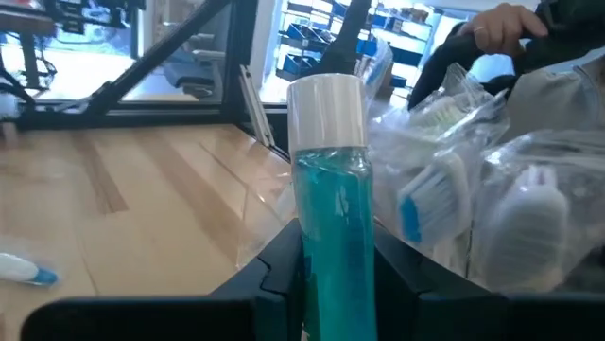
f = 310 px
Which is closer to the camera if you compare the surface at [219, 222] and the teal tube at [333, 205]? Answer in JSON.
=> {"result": "teal tube at [333, 205]"}
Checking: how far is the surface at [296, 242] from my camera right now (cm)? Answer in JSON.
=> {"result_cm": 8.3}
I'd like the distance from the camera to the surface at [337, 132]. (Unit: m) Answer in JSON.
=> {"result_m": 0.085}
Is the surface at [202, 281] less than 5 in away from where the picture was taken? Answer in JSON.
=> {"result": false}
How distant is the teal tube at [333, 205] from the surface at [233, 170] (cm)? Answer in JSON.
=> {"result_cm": 34.1}
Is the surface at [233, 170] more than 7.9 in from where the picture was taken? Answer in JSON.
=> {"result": true}
